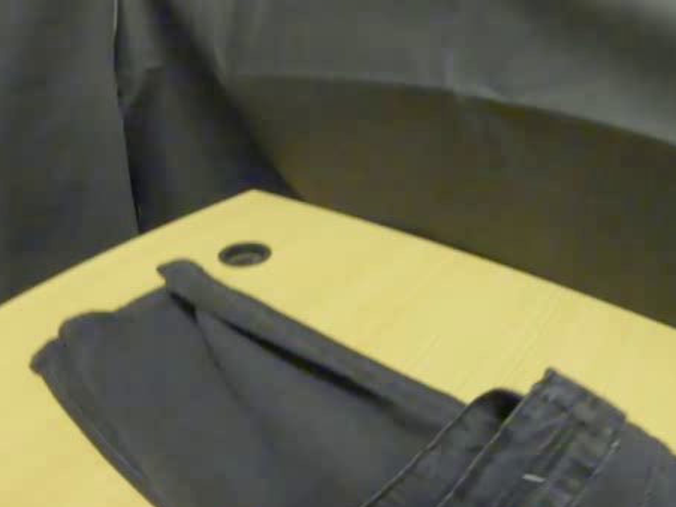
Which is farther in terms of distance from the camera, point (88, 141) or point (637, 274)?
point (88, 141)

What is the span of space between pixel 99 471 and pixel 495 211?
0.405 metres

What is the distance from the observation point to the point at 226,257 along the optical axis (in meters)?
0.499

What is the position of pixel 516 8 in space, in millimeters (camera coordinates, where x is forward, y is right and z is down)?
(337, 138, -242)

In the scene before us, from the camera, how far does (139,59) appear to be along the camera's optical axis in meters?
0.622

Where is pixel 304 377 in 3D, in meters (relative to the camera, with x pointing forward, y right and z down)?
(0.297, -0.022, 0.089)

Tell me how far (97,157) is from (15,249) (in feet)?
0.829

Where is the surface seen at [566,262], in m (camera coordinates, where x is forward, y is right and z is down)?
(0.417, 0.213, 0.003)

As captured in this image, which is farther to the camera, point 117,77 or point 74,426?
point 117,77

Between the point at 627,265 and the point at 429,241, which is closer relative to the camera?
the point at 627,265

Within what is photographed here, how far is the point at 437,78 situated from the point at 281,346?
0.292m

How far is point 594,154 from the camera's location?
1.150 feet

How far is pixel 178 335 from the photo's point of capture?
0.347m

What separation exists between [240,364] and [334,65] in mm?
345

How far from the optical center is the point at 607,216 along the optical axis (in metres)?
0.371

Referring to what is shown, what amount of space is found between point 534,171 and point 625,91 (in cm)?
11.6

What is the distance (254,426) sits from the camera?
0.266 meters

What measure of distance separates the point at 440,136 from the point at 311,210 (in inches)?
8.48

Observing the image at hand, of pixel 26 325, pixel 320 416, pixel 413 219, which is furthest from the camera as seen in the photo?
pixel 413 219

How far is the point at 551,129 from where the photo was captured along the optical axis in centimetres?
36.2

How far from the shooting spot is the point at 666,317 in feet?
1.227

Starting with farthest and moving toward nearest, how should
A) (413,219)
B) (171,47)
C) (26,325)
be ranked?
1. (171,47)
2. (413,219)
3. (26,325)

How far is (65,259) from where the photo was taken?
28.63 inches
